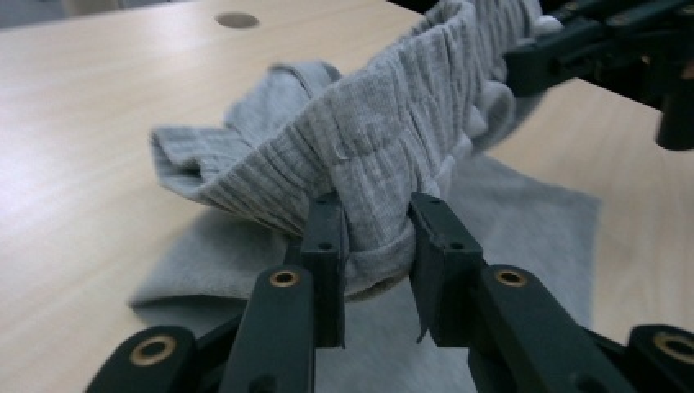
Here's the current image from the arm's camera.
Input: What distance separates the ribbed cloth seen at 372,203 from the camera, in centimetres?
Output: Approximately 10.3 cm.
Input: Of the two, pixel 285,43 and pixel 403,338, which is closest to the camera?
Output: That's pixel 403,338.
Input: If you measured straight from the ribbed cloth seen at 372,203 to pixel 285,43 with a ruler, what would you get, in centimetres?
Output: Straight line: 35.5 cm.
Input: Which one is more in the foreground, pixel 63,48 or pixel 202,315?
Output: Pixel 202,315, by the look of it.
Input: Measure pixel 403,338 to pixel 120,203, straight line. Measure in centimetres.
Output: They're about 18.1 cm apart.
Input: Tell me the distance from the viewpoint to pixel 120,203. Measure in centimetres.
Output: I'd estimate 21.2 cm.
